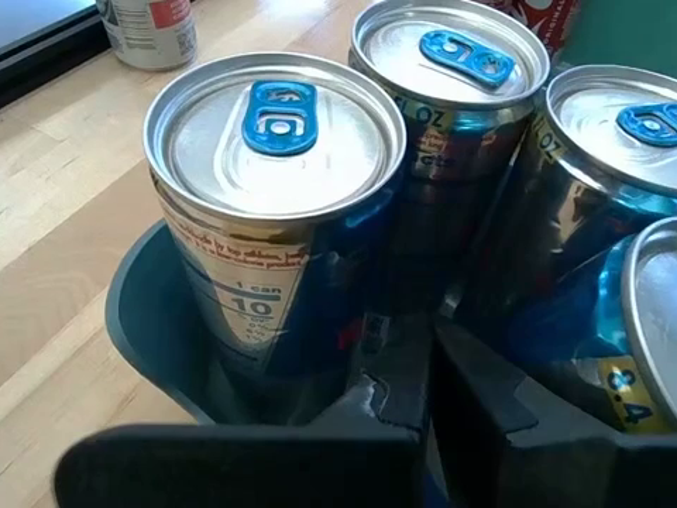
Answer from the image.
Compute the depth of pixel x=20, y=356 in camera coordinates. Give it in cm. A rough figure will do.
20
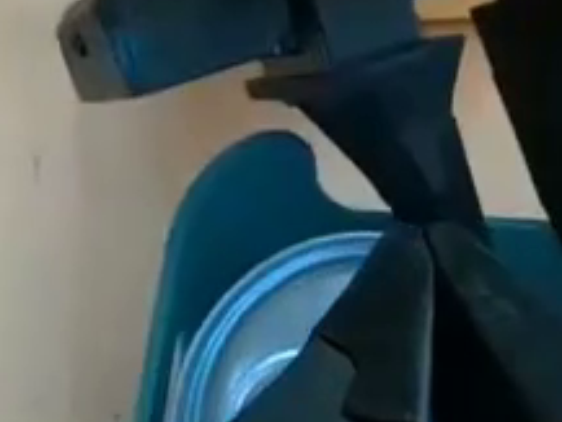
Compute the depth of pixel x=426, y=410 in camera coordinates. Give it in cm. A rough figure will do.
7
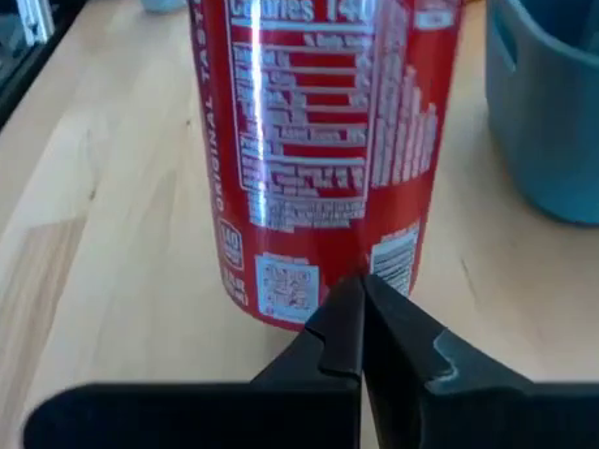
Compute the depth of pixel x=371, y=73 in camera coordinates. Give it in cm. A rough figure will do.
8
